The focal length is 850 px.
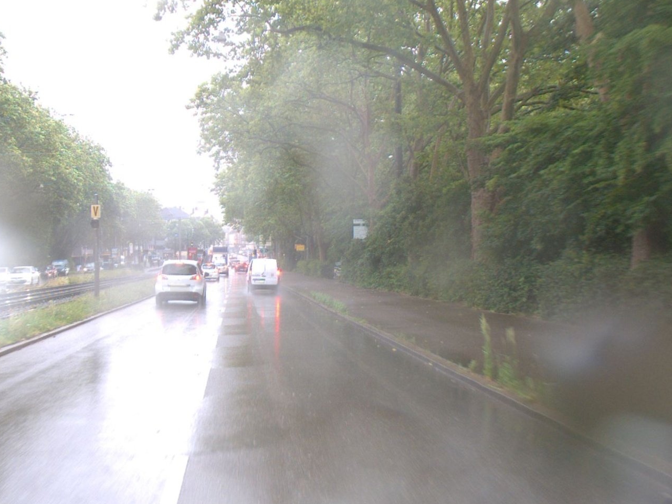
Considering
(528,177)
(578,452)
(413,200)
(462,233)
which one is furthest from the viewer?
(413,200)

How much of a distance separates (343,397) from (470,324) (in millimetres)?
10222

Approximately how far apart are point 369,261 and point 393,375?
34.9 metres

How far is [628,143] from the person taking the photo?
14530 millimetres

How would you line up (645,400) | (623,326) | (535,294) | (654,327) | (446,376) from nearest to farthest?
(645,400) → (446,376) → (654,327) → (623,326) → (535,294)

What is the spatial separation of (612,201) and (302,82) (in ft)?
77.5

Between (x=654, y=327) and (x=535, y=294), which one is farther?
(x=535, y=294)

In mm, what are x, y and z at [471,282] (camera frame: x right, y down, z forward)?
(4173, 887, 26606)

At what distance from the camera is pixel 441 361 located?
1350cm

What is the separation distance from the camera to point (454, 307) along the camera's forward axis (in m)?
25.8

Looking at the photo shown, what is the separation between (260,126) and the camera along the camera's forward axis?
50.2 metres

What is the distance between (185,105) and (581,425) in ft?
140

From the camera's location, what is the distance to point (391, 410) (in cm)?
912

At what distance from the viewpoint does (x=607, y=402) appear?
30.2 feet

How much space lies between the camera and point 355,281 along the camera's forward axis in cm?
5373

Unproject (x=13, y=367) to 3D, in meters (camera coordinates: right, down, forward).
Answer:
(-4.69, 1.61, 12.07)

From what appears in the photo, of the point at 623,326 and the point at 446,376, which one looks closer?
the point at 446,376

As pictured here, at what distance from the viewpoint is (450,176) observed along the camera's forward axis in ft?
113

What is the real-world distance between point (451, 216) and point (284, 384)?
21419mm

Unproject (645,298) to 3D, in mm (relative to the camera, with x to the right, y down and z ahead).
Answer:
(5717, 832, 16117)

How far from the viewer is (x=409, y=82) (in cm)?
3345

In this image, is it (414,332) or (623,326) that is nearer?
(623,326)

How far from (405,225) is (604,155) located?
64.8 feet
